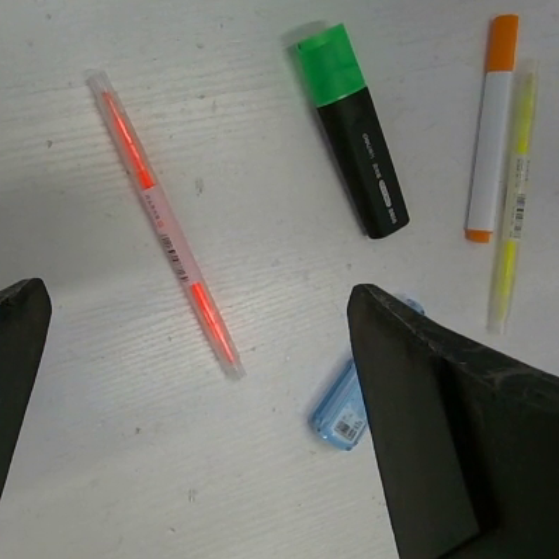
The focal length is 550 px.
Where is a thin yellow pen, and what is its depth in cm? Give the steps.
Location: (527, 93)
Edges: (497, 332), (532, 61)
Apparent span = sqrt((532 - 497)^2 + (332 - 61)^2) = 273 px
Real span ≈ 15.5 cm
Distance from the camera = focal length * real span / apparent span = 550 * 15.5 / 273 = 31.2 cm
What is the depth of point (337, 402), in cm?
27.8
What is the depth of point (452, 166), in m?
0.299
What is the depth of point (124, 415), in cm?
25.8
